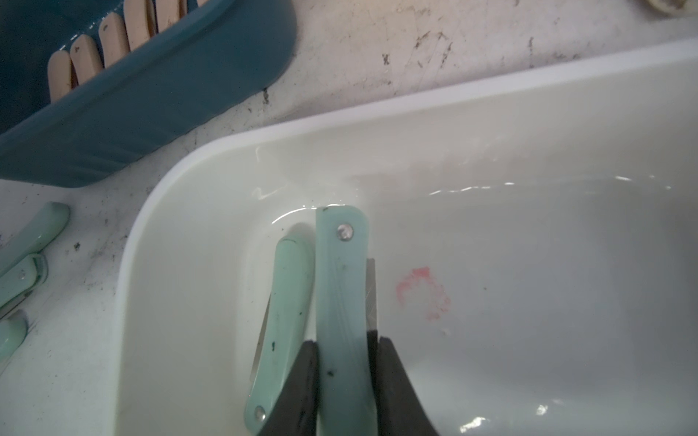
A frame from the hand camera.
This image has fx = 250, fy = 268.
Q1. Please determine whether the white box at (339, 119) is closer to the camera than the spot at (320, 19).
A1. yes

Q2. The spot at (83, 325) — depth? Answer in a sentence.
A2. From the look of it, the spot at (83, 325) is 174 mm from the camera.

Q3. Quick one: how much further out is the spot at (248, 182) than the mint knife at (341, 288)? Answer in a sentence.
A3. Seen from the camera, the spot at (248, 182) lies further off than the mint knife at (341, 288) by about 23 mm.

Q4. Measure the spot at (95, 403) to the white box at (339, 119), straight line. Answer in a sentence.
A4. Going straight from the spot at (95, 403) to the white box at (339, 119) covers 234 mm.

Q5. Which is nearer in depth, the spot at (95, 403) or the spot at (491, 203)? Answer in a sentence.
A5. Of the spot at (491, 203) and the spot at (95, 403), the one nearer the lens is the spot at (491, 203).

